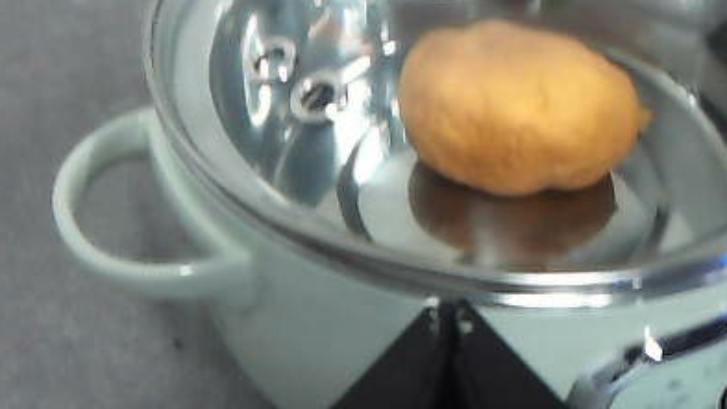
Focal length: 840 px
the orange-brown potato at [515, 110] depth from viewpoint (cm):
29.2
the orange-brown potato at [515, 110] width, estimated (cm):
6.3
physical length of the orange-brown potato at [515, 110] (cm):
8.9
